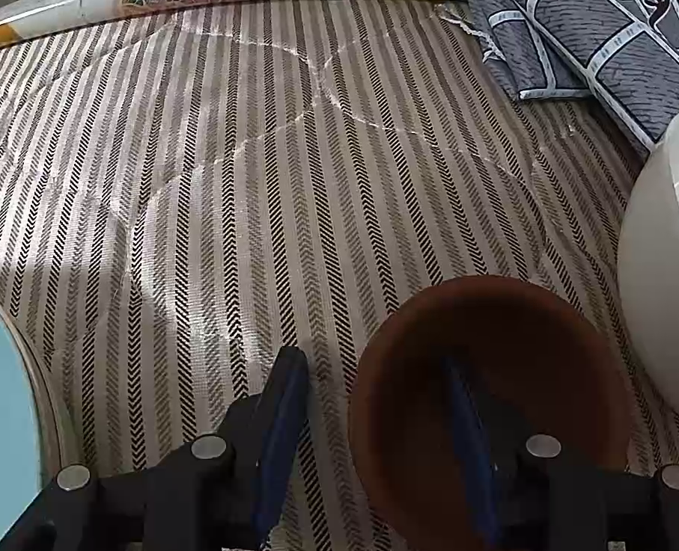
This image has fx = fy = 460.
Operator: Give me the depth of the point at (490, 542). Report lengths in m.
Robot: 0.067 meters
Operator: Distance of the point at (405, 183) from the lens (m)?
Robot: 0.164 meters
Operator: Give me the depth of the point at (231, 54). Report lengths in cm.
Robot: 19.3 centimeters
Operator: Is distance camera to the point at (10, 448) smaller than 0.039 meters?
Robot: no
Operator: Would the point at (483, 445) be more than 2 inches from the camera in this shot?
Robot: yes
